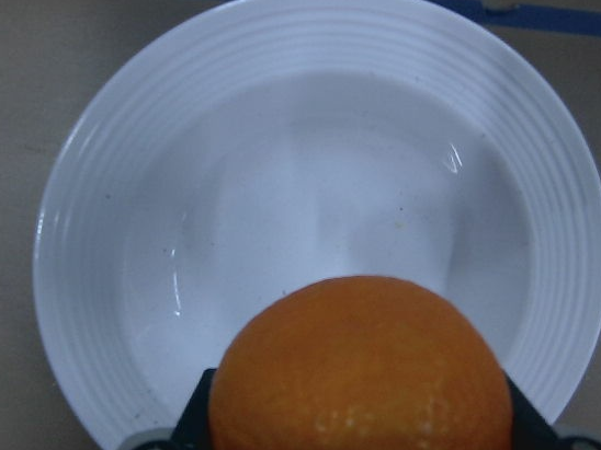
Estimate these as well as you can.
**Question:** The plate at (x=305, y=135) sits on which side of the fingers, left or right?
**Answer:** left

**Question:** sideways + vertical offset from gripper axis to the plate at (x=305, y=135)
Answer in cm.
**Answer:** left by 1.4, up by 8.1

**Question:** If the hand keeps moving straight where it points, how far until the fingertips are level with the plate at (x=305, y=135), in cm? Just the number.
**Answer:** 3.8

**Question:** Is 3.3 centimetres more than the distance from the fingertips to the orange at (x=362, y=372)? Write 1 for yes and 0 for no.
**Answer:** 0

